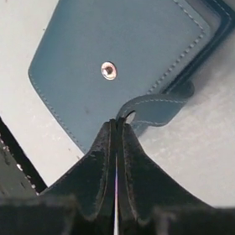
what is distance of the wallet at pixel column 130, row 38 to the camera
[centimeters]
16.0 centimeters
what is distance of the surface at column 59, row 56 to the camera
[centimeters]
19.0 centimeters
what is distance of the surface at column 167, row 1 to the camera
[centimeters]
14.3 centimeters
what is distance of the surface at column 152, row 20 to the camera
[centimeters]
15.0 centimeters
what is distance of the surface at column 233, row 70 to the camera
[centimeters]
16.5 centimeters
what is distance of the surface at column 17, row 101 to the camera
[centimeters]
27.3 centimeters
